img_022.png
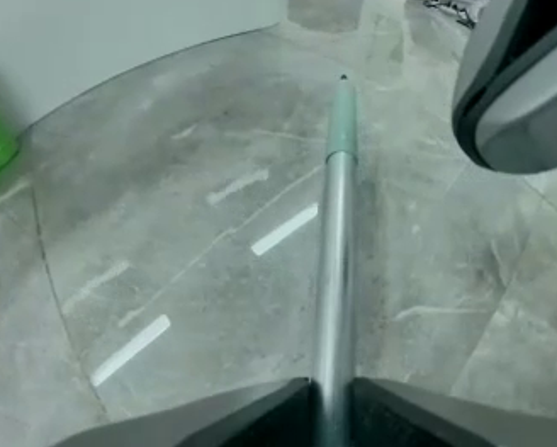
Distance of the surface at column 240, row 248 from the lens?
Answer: Roughly 172 millimetres
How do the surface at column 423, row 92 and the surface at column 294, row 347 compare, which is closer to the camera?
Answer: The surface at column 294, row 347
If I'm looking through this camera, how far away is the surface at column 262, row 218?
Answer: Roughly 186 millimetres
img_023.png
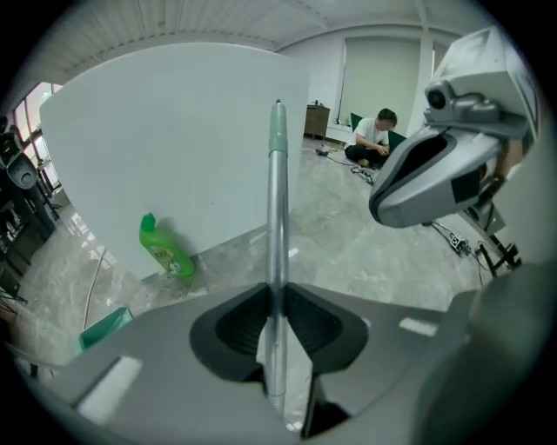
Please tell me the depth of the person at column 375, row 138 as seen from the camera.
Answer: Roughly 1244 millimetres
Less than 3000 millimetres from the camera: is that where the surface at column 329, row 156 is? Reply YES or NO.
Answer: YES
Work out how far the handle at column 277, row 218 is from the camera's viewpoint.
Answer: Roughly 108 millimetres
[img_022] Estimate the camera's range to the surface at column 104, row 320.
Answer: Roughly 145 millimetres
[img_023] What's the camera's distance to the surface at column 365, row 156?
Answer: Roughly 1334 millimetres
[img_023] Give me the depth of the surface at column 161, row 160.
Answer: Roughly 218 millimetres
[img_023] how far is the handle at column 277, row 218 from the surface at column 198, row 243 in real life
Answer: Roughly 392 millimetres
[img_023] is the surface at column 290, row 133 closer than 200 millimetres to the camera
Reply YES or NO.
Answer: NO
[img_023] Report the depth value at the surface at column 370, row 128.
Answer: Roughly 1170 millimetres
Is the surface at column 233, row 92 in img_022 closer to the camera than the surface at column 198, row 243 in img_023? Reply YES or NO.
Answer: YES
